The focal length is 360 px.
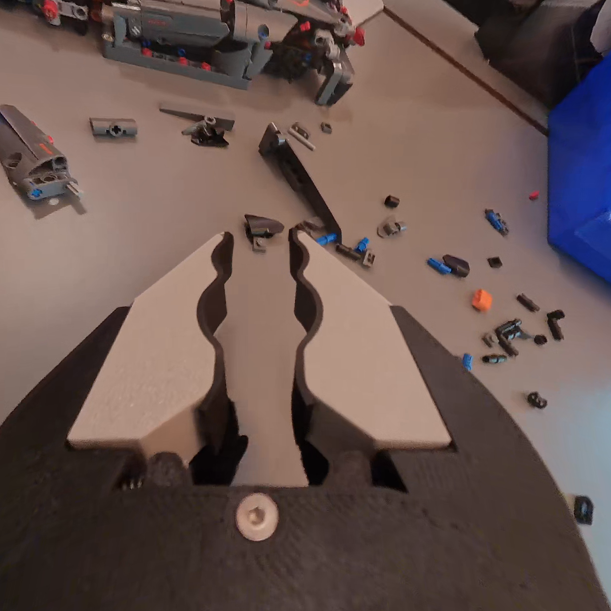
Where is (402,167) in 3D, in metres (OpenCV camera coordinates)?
(0.078, -0.117, 0.298)

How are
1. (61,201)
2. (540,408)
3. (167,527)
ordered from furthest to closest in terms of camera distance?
1. (540,408)
2. (61,201)
3. (167,527)

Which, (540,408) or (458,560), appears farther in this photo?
(540,408)

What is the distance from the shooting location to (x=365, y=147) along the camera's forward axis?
11.37 inches

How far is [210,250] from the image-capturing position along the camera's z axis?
112mm

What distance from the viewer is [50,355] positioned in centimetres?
13.8

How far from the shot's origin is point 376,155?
290 millimetres

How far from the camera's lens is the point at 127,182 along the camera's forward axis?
181 millimetres

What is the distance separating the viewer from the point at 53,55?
0.617 ft

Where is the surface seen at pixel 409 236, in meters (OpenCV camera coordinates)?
(0.073, -0.053, 0.267)

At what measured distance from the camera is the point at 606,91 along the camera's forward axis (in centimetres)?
38.5

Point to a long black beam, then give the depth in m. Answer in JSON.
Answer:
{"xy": [297, 180], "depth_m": 0.229}

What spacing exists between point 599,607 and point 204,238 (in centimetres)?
18.1

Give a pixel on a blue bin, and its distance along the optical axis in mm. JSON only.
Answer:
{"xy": [610, 165], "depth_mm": 318}

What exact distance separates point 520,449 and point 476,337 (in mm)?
198

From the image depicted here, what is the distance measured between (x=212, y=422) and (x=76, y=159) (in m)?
0.18

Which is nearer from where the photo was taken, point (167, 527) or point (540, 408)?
point (167, 527)

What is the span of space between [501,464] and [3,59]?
0.936ft

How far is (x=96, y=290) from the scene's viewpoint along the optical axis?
0.508 ft
